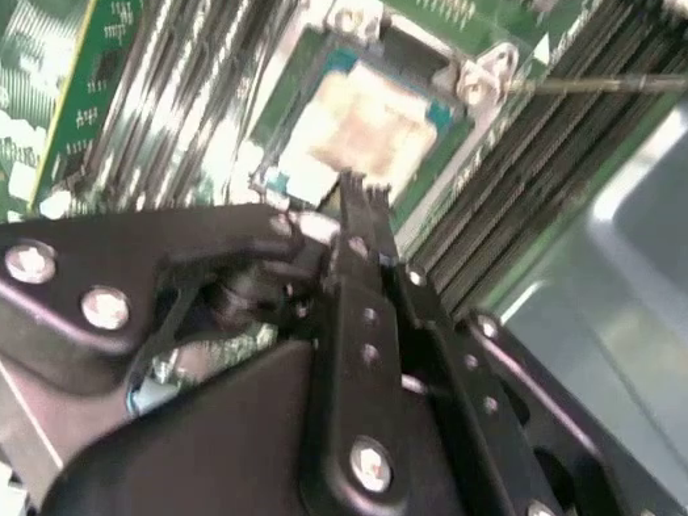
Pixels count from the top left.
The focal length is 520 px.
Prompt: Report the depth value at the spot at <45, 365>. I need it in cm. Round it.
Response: Close to 6 cm.

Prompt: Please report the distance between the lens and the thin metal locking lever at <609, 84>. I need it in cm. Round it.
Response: It's roughly 17 cm from the lens.

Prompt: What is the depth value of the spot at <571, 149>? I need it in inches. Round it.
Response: The depth is 7 in.

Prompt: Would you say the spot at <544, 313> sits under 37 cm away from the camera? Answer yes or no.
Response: yes

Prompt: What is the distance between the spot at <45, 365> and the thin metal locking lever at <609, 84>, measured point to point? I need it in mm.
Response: Roughly 181 mm.

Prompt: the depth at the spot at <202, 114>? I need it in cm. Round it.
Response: The camera is 17 cm from the spot at <202, 114>.

